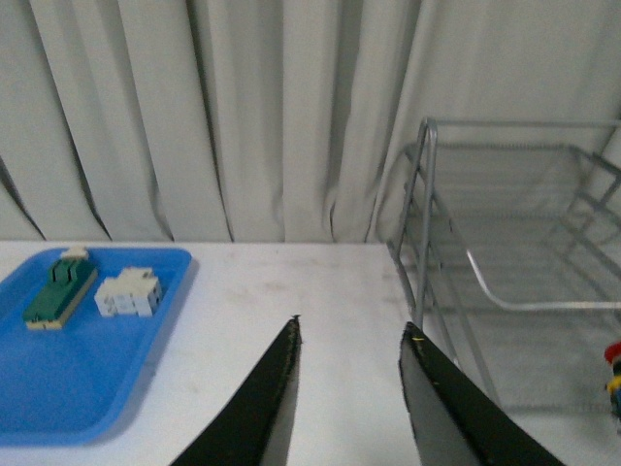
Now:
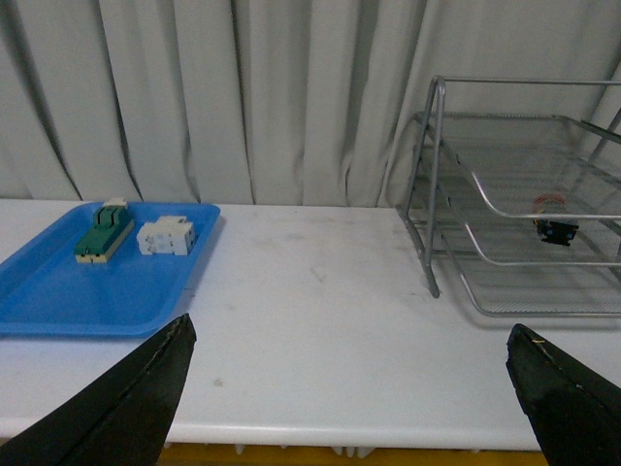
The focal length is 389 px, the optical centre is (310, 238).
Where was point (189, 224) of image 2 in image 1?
[154, 280]
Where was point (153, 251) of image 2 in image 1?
[114, 312]
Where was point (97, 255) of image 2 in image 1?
[50, 321]
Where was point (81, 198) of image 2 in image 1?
[43, 238]
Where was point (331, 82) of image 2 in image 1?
[309, 116]
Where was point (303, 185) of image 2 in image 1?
[284, 223]
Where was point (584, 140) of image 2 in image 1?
[595, 176]
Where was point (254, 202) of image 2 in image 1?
[232, 239]
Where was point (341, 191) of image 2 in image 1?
[325, 229]
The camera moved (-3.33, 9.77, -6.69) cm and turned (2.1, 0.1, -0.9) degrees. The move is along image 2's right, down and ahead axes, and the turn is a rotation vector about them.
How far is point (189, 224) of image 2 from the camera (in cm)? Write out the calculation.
In image 1: (154, 280)
Lens distortion: small
Corrected for the turn = (154, 280) rotated by (-2.1, -0.1, 0.9) degrees = (152, 292)
Shift in y = 292 - 224 = 68 px
Pixels from centre = 292 - 238 = 54 px
Depth = (focal length * move down - pixels from centre * move ahead) / shift = (389 * 9.77 - 54 * (-6.69)) / 68 = (3800.53 - (-361.26)) / 68 = 4161.79 / 68 = 61.2 cm
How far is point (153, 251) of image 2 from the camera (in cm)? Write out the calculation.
In image 1: (114, 312)
Lens distortion: small
Corrected for the turn = (114, 312) rotated by (-2.1, -0.1, 0.9) degrees = (110, 324)
Shift in y = 324 - 251 = 73 px
Pixels from centre = 324 - 238 = 86 px
Depth = (focal length * move down - pixels from centre * move ahead) / shift = (389 * 9.77 - 86 * (-6.69)) / 73 = (3800.53 - (-575.34)) / 73 = 4375.87 / 73 = 59.9 cm
